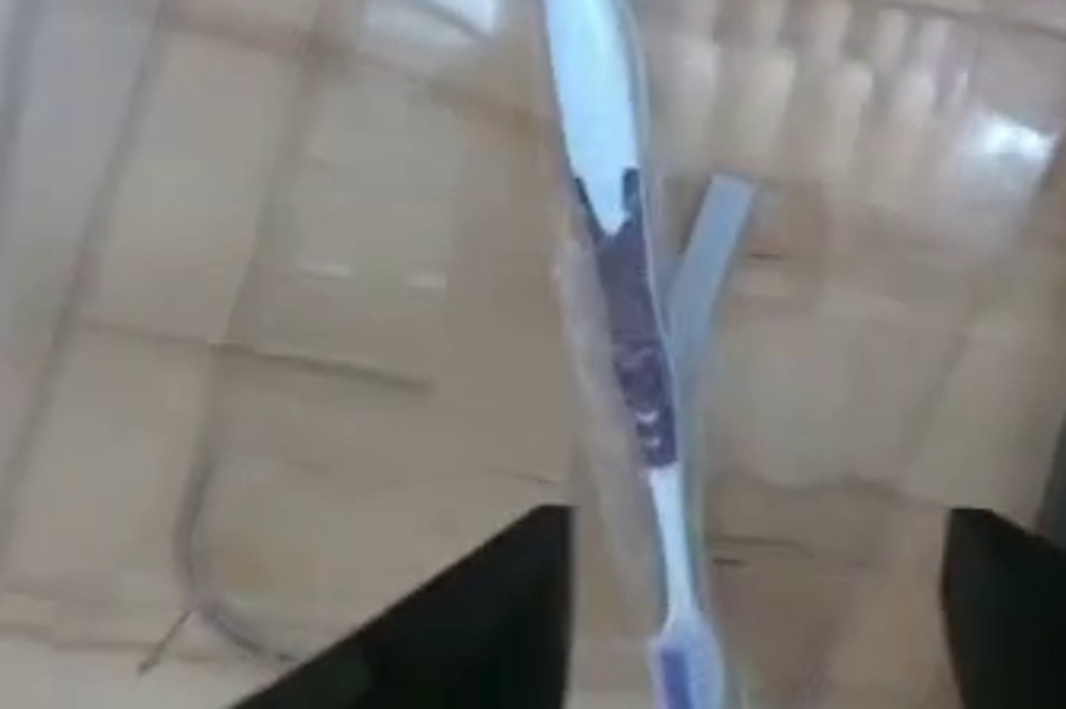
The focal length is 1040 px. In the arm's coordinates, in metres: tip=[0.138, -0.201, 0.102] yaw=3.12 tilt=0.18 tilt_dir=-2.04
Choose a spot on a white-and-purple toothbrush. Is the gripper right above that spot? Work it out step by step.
White-and-purple toothbrush: pixel (612, 275)
Going straight down, the gripper lands at: (675, 361)
Error right in the image: about -0.012 m
Error up in the image: about 0.018 m
Image right, in the arm's axes = (cos(yaw), sin(yaw)) = (cos(3.12), sin(3.12)) = (-1.000, 0.022)
Image up, in the arm's axes = (-sin(yaw), cos(yaw)) = (-0.022, -1.000)
Move = error right * image right + error up * image up = -0.012 * (-1.000, 0.022) + 0.018 * (-0.022, -1.000) = (0.012, -0.018) m
Goal = tip + move = (0.138, -0.201) + (0.012, -0.018) = (0.150, -0.219) m
Distance to move = sqrt(0.012^2 + (-0.018)^2) = 0.022 m
Lined up (within 0.02 m)? 0.022 >= 0.02, so no
